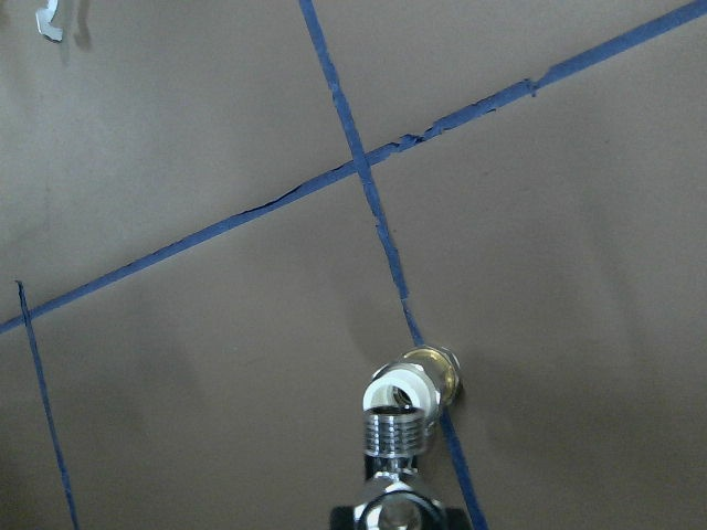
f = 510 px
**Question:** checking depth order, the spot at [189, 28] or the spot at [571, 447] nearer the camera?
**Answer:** the spot at [571, 447]

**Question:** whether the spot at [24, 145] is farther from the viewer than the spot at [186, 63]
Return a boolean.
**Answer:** true

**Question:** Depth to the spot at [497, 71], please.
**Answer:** 335 mm

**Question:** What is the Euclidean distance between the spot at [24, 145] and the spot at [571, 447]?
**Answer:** 571 mm

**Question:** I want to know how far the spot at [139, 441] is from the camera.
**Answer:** 468 mm

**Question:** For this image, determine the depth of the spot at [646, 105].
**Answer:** 301 mm

